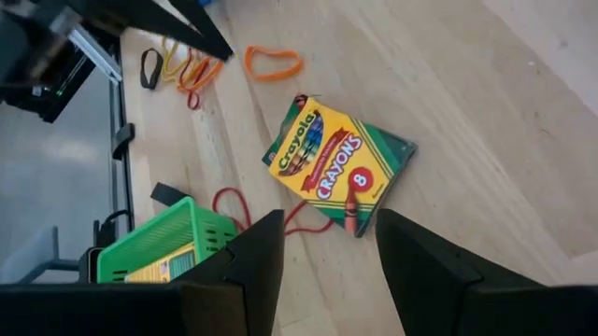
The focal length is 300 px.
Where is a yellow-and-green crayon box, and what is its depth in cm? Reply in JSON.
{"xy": [333, 154], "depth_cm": 22.0}
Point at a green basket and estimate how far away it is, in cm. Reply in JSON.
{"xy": [161, 244], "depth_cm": 28.4}
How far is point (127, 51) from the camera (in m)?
0.510
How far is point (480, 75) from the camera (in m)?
0.185
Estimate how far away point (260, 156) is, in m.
0.279
